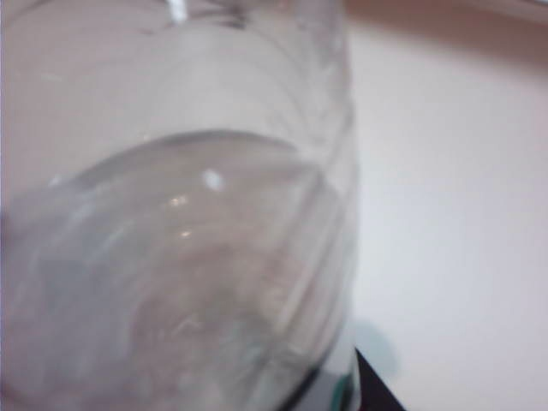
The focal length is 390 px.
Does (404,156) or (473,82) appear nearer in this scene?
(404,156)

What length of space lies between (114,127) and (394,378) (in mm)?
285

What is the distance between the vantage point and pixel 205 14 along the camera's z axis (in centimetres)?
38.6

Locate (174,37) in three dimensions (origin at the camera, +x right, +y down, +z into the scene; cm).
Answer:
(-10.0, -16.0, 37.4)

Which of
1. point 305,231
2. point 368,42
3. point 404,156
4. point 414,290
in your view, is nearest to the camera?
point 414,290

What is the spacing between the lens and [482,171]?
0.29 m

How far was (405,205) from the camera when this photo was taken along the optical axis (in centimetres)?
28.2

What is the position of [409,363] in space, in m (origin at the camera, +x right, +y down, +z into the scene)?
(0.077, 0.094, 0.230)

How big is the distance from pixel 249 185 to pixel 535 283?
0.669 feet

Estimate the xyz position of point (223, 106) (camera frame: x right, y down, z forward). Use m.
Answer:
(-0.048, -0.084, 0.335)

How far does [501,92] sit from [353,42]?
0.447ft

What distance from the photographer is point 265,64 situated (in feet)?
1.16

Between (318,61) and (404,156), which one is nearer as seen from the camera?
(404,156)

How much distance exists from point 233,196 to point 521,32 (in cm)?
31.7

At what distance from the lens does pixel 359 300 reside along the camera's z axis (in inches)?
9.80

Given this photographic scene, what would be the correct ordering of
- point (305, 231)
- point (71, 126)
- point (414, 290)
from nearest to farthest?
point (414, 290) → point (305, 231) → point (71, 126)

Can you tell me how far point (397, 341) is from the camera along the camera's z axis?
0.24 meters

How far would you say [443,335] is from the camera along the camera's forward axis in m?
0.24

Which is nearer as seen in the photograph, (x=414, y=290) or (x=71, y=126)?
(x=414, y=290)

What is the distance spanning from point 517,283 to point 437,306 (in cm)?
5.6

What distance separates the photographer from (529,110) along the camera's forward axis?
323 millimetres

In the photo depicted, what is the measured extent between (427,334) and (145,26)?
0.36 m

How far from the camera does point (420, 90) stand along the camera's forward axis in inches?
13.21
